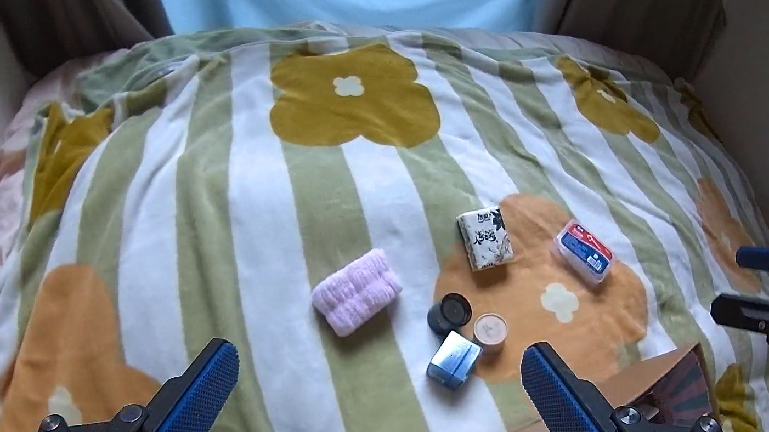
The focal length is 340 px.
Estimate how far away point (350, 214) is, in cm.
38.4
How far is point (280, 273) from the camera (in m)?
0.339
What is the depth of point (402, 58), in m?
0.543
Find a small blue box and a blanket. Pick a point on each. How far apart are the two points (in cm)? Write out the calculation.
Small blue box: at (452, 365), depth ~ 29.8 cm
Blanket: at (214, 172), depth ~ 38.5 cm
Gap in the image plane ~ 34.7 cm
Depth gap = 38.5 - 29.8 = 8.7 cm
Total distance = sqrt(gap in the image plane**2 + depth gap**2) = sqrt(34.7**2 + 8.7**2) = 35.8 cm
